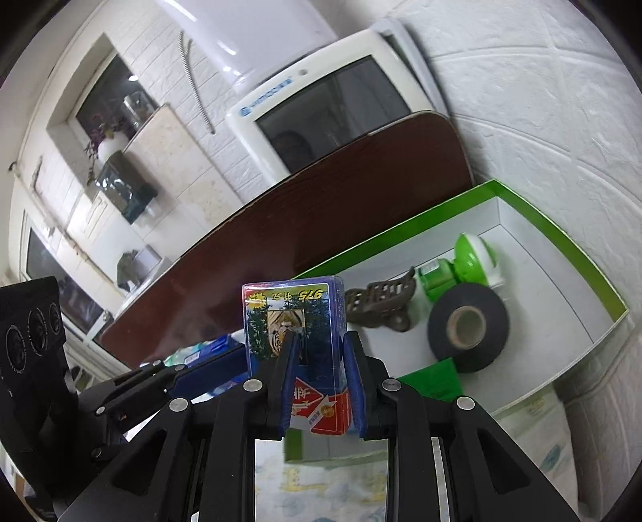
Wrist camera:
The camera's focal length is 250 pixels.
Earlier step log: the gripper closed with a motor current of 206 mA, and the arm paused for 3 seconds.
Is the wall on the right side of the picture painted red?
No, the wall is white.

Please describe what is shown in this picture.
A black robotic gripper holds a small, colorful box in front of a white and green open box containing a roll of black tape, a dark hair clip and green items, with a white-walled room behind.

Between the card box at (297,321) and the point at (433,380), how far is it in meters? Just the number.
0.120

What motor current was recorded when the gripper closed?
206 mA

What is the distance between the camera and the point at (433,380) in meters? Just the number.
0.163

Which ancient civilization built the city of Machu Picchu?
The Inca civilization

